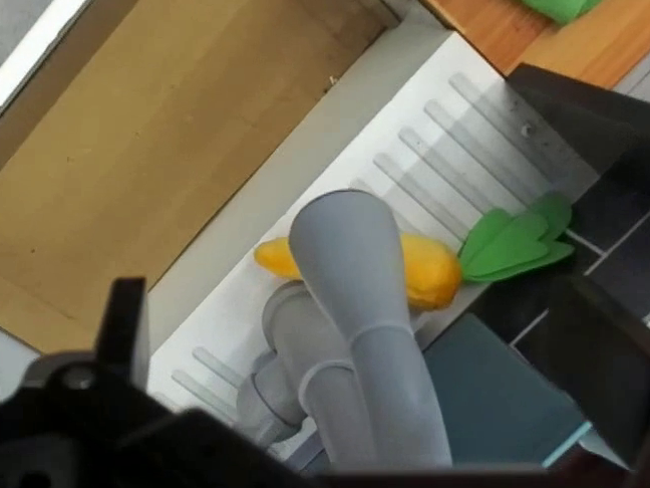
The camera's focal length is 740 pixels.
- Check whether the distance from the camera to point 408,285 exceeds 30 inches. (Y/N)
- N
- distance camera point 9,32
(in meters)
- 0.853 meters
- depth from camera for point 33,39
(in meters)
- 0.355 meters
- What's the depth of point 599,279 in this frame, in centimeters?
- 36.4 centimeters
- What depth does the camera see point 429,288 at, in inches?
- 14.7 inches
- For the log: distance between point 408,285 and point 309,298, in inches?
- 2.0 inches
